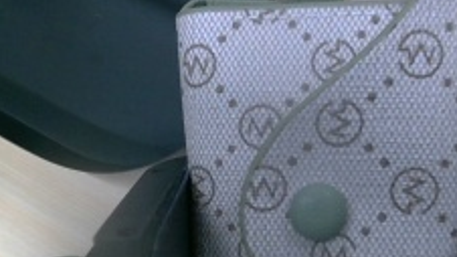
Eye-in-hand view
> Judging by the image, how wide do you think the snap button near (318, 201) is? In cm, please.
1.0 cm
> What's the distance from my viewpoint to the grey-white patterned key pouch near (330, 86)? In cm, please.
7.7 cm
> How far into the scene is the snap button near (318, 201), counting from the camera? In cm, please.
7.8 cm
